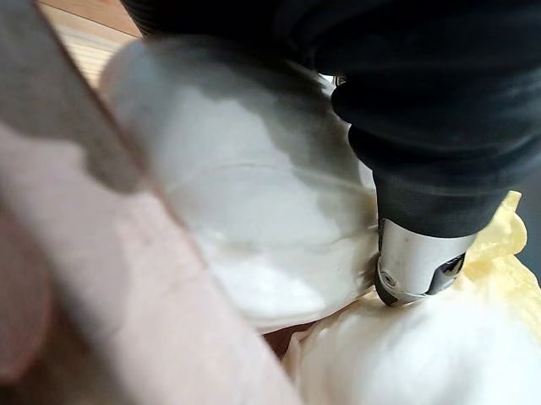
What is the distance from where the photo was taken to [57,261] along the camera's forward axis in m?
0.056

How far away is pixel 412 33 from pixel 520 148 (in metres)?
0.030

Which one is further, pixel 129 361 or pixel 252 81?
pixel 252 81

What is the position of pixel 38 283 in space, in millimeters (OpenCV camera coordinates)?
(-55, 17, 58)

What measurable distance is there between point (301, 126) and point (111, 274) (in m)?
0.058

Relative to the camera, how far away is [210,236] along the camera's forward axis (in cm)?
6.4

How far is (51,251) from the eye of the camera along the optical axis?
5.7cm

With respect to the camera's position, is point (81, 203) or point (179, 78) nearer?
point (81, 203)

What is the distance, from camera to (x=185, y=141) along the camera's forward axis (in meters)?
0.063

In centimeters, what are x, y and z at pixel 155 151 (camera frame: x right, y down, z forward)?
(-3.0, -1.4, 6.1)

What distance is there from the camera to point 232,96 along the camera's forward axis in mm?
67

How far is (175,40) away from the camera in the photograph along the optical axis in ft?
0.228

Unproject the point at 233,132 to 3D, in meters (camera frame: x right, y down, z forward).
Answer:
(-0.011, -0.020, 0.065)

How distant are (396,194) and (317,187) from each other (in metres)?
0.024

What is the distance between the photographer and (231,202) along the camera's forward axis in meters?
0.064

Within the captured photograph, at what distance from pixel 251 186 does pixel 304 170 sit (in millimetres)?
16

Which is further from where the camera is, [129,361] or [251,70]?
[251,70]

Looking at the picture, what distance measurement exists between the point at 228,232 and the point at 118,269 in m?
0.024

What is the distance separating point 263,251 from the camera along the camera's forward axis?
0.225 feet

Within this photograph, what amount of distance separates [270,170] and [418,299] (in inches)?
2.73

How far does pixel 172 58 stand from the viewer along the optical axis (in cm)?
7.0
